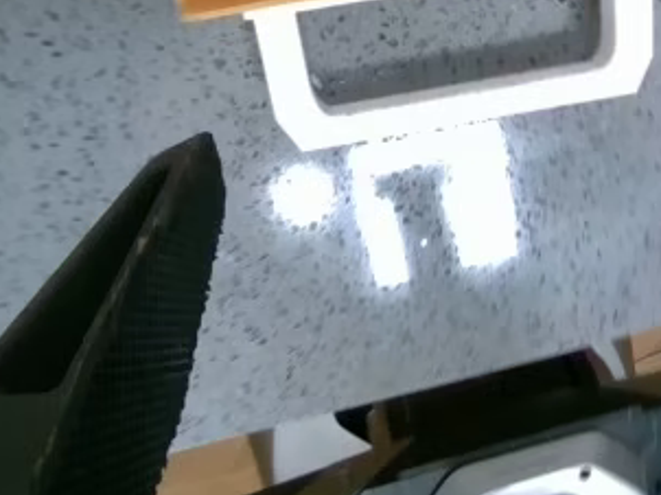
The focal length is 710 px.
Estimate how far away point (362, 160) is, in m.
0.302
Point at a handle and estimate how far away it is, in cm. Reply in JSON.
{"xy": [320, 125], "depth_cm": 26.1}
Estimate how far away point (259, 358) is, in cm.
32.3
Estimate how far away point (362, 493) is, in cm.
41.4
